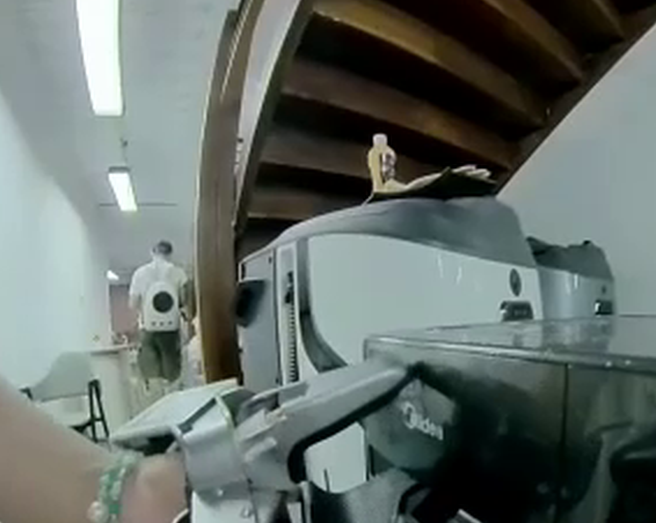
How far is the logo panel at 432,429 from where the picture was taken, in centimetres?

Somewhere near 17.7 cm.

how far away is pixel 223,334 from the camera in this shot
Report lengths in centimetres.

Around 154.3 cm.

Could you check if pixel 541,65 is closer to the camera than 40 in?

No.

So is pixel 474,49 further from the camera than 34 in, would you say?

Yes.

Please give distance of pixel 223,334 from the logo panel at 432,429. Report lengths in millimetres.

I get 1468 mm.

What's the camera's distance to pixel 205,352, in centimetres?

I'd say 151.0 cm.

